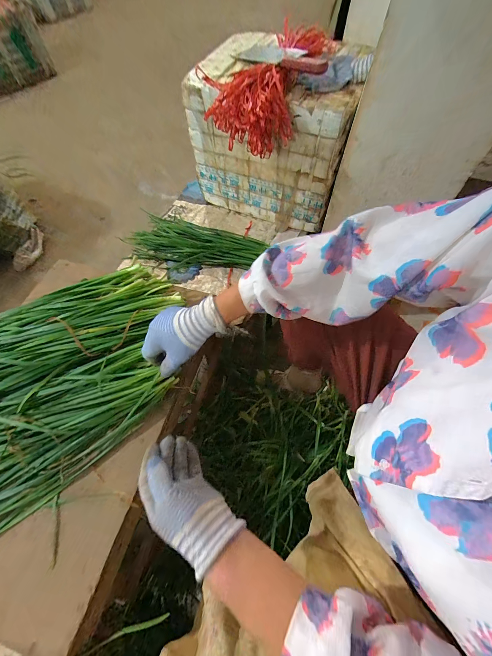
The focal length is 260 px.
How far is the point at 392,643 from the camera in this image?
9.06 inches

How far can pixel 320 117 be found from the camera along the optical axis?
56.7cm

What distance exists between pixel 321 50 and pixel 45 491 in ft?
3.89

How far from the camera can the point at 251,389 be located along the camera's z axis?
82.5 centimetres

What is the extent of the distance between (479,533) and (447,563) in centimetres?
3.2

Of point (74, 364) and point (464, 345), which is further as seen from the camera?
point (74, 364)

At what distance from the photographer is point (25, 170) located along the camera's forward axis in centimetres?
164.8

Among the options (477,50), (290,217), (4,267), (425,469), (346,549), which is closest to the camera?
(425,469)

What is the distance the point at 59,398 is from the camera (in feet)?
1.38

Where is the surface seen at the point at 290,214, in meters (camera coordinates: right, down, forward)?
(0.139, -0.351, 0.814)

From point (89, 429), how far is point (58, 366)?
0.398ft

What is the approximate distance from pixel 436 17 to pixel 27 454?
35.32 inches

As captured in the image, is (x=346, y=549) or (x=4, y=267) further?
(x=4, y=267)

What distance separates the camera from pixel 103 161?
140.3 cm

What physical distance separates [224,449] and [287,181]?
0.76 m

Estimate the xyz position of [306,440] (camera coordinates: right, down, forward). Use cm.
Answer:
(14.8, 27.8, 64.8)

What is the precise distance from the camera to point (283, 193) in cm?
76.4

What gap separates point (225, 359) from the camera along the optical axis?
92.3 cm

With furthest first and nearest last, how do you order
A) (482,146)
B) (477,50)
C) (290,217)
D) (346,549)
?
1. (290,217)
2. (482,146)
3. (477,50)
4. (346,549)

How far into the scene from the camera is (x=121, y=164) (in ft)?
4.67

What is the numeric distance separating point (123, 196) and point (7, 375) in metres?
1.42

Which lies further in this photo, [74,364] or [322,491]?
[322,491]

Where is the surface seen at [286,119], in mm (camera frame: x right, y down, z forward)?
(88, -452, 571)
